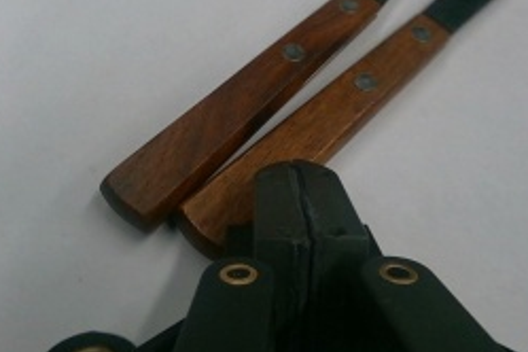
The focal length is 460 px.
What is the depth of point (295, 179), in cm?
8.9
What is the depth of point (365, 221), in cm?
11.7
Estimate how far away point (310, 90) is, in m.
0.132
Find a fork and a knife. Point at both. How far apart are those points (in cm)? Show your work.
Fork: at (268, 75), depth ≈ 12.2 cm
Knife: at (350, 96), depth ≈ 12.1 cm
Offset in the image plane ≈ 2.2 cm
Depth offset = 12.2 - 12.1 = 0.1 cm
Distance = sqrt(offset in the image plane^2 + depth offset^2) = sqrt(2.2^2 + 0.1^2) = 2.2 cm
